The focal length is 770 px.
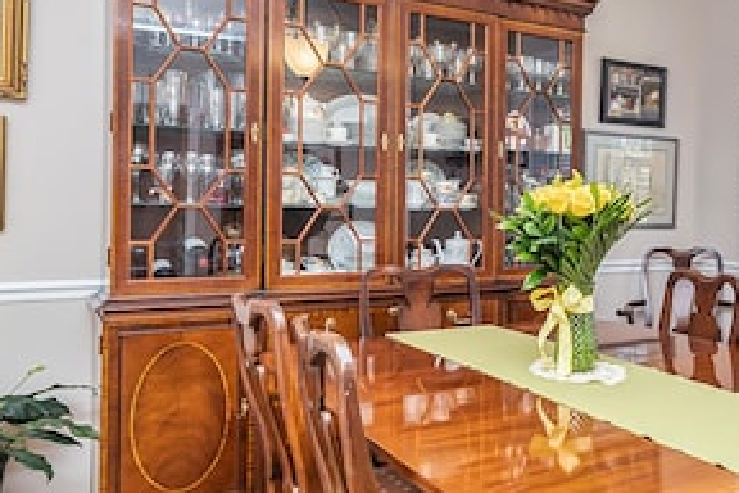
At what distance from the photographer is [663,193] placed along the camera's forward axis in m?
4.52

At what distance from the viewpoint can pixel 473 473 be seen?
1.40 metres

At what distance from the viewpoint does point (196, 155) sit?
115 inches

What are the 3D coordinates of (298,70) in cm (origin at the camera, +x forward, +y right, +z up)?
(305, -27, 70)

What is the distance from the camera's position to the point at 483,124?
11.4 ft

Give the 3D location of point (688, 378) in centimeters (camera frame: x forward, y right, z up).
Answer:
(209, 89, -37)

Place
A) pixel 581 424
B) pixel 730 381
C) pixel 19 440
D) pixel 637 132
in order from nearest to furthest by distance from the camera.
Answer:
pixel 581 424, pixel 730 381, pixel 19 440, pixel 637 132

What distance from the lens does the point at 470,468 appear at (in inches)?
56.3

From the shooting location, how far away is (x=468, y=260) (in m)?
3.49

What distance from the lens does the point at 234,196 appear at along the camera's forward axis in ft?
9.74

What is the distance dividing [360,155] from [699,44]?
104 inches

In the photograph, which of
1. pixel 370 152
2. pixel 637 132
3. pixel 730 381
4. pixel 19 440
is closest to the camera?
pixel 730 381

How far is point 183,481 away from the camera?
2.83 meters

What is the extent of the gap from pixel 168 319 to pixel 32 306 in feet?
1.88

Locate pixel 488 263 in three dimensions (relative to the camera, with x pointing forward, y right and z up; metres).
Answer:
(3.50, 0.55, -0.08)

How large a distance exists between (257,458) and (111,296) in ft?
2.69

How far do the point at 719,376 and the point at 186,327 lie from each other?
70.4 inches

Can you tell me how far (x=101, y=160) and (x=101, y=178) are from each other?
0.23ft

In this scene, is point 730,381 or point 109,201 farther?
point 109,201

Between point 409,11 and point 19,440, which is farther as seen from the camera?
point 409,11

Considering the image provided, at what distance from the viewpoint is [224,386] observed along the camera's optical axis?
9.45 feet

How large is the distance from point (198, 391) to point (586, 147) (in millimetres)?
2552

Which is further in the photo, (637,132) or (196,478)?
(637,132)
